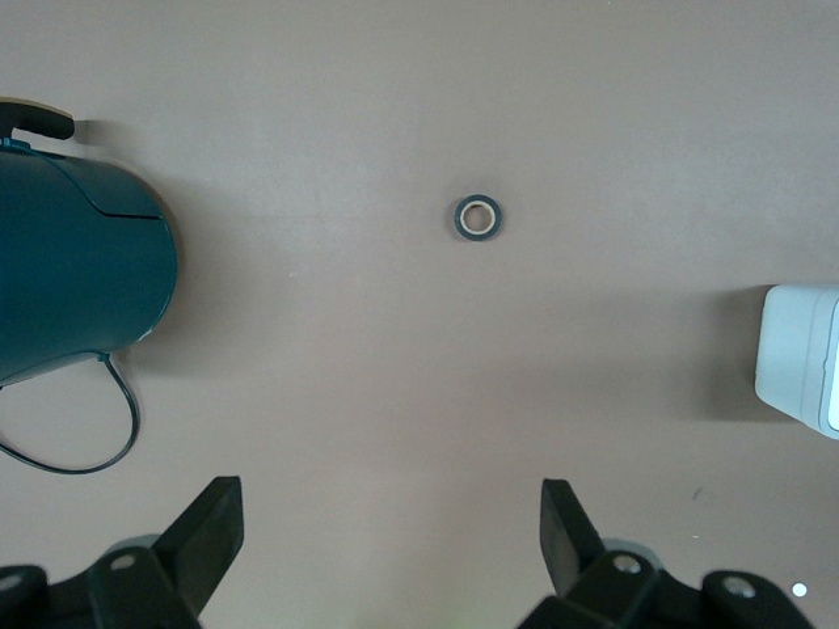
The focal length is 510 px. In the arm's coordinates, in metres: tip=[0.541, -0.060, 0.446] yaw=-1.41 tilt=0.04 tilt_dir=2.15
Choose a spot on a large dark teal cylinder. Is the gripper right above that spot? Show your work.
Large dark teal cylinder: pixel (74, 262)
Spot straight below the gripper: (430, 331)
Gap right in the picture ≈ -0.308 m
Gap up in the picture ≈ 0.087 m
Picture right, in the arm's axes = (cos(yaw), sin(yaw)) = (cos(-1.41), sin(-1.41)) = (0.160, -0.987)
Picture up, in the arm's axes = (-sin(yaw), cos(yaw)) = (0.987, 0.160)
Move = gap right × picture right + gap up × picture up = -0.308 × (0.160, -0.987) + 0.087 × (0.987, 0.160) = (0.037, 0.318) m
Target = tip + move = (0.541, -0.060) + (0.037, 0.318) = (0.578, 0.258) m
Distance to move = √(0.037² + 0.318²) = 0.320 m
Lined up (within 0.02 m)? 0.320 ≥ 0.02, so no
